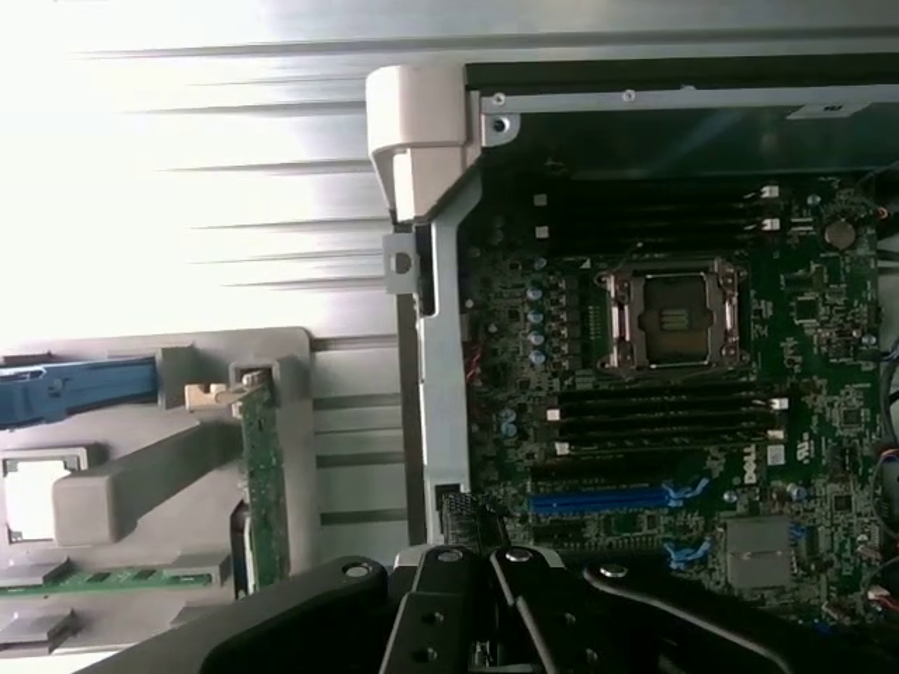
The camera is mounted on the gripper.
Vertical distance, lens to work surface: 38 cm
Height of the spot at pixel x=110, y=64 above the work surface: 0 cm
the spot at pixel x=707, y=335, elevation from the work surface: 2 cm
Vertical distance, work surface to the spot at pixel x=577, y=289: 2 cm
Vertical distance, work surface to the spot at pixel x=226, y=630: 30 cm
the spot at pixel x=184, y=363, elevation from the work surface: 2 cm
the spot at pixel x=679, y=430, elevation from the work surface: 2 cm
